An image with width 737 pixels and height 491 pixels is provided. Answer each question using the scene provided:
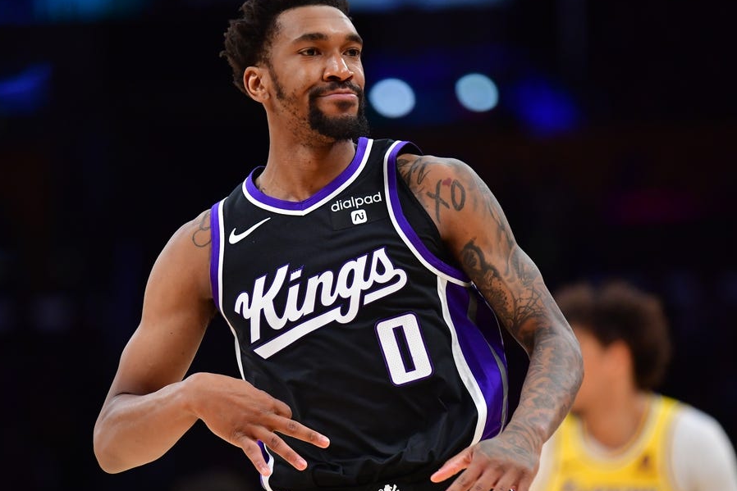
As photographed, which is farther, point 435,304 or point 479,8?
point 479,8

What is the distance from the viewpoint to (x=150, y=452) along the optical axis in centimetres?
640

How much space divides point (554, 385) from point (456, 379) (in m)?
0.39

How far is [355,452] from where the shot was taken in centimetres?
611

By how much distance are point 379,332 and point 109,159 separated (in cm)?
2332

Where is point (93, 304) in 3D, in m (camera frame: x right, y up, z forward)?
(-3.05, -0.66, 26.14)

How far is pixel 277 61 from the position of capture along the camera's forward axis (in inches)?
271

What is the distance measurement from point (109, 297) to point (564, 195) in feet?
16.7

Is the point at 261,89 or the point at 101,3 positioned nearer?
the point at 261,89

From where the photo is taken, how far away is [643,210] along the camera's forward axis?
2661 cm

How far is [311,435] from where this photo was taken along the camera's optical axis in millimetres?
5777

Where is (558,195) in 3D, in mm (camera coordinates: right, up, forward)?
(2071, 546, 25709)

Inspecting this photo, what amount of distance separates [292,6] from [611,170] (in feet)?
68.4

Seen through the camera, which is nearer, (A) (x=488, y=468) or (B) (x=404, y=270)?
(A) (x=488, y=468)

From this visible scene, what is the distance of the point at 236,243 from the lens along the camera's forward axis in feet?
22.1

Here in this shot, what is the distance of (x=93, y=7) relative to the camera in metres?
25.7

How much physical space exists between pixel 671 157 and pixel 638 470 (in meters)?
17.8

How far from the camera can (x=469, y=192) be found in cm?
645

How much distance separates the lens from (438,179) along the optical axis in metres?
6.51

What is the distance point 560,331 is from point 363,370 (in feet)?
1.76

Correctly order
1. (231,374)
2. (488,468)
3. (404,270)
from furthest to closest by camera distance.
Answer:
(231,374) > (404,270) > (488,468)

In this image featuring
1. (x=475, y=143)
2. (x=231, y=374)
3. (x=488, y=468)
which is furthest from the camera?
(x=475, y=143)

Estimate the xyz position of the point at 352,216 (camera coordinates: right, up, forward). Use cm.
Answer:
(-4, 8, 655)
